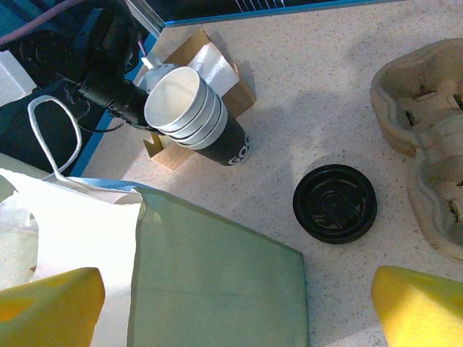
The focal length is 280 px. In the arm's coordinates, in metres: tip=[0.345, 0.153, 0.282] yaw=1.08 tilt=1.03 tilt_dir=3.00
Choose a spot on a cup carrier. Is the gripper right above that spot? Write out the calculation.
Cup carrier: pixel (427, 137)
Where the gripper would land: (361, 309)
Offset right in the image ≈ 0.096 m
Offset up in the image ≈ 0.139 m
Image right, in the arm's axes = (cos(yaw), sin(yaw)) = (cos(1.08), sin(1.08)) = (0.471, 0.882)
Image up, in the arm's axes = (-sin(yaw), cos(yaw)) = (-0.882, 0.471)
Move = offset right · image right + offset up · image up = 0.096 · (0.471, 0.882) + 0.139 · (-0.882, 0.471) = (-0.077, 0.150) m
New position = tip + move = (0.345, 0.153) + (-0.077, 0.150) = (0.268, 0.303) m
Length of the move = √((-0.077)² + 0.150²) = 0.169 m
Lined up (within 0.02 m)? 0.169 ≥ 0.02, so no
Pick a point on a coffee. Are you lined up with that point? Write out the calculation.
Coffee: pixel (226, 139)
Where the gripper would land: (361, 309)
Offset right in the image ≈ -0.123 m
Offset up in the image ≈ 0.215 m
Image right, in the arm's axes = (cos(yaw), sin(yaw)) = (cos(1.08), sin(1.08)) = (0.471, 0.882)
Image up, in the arm's axes = (-sin(yaw), cos(yaw)) = (-0.882, 0.471)
Move = offset right · image right + offset up · image up = -0.123 · (0.471, 0.882) + 0.215 · (-0.882, 0.471) = (-0.248, -0.007) m
New position = tip + move = (0.345, 0.153) + (-0.248, -0.007) = (0.097, 0.146) m
Length of the move = √((-0.248)² + (-0.007)²) = 0.248 m
Lined up (within 0.02 m)? 0.248 ≥ 0.02, so no
